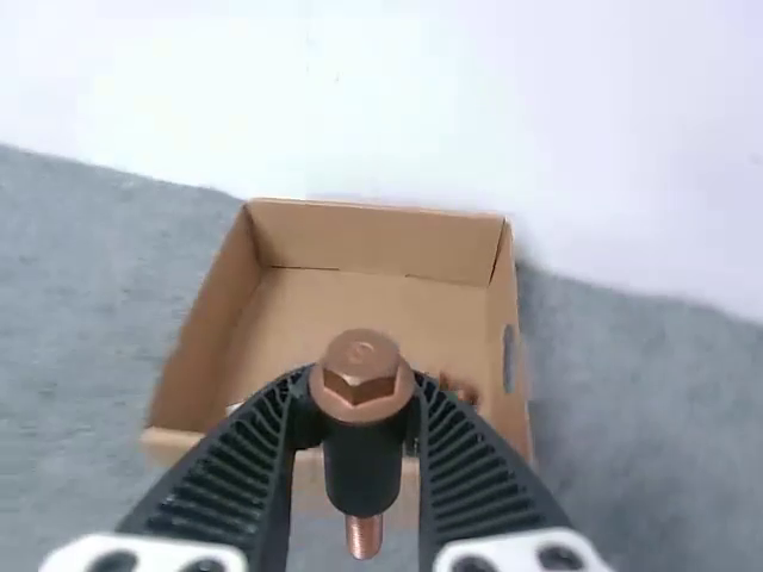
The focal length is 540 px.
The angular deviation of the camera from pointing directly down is 43 deg.
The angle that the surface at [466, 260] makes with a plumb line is 4 deg.
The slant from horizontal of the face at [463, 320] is 1 deg.
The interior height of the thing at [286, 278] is 6.2 centimeters.
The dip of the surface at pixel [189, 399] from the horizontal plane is 86 deg.
